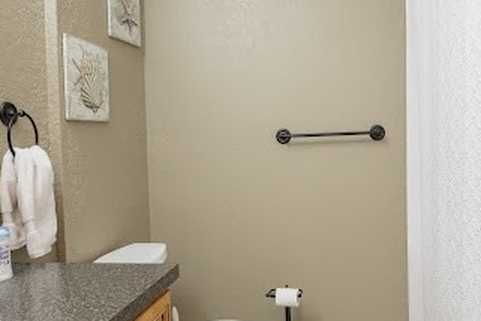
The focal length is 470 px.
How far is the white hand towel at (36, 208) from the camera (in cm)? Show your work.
Edges: (32, 146), (40, 257)
Real span ≈ 33.0 cm
Span in pixels = √((40 − 32)² + (257 − 146)²) = 111 px
Depth = focal length × real span ÷ span in pixels = 470 × 33.0 ÷ 111 = 139.7 cm
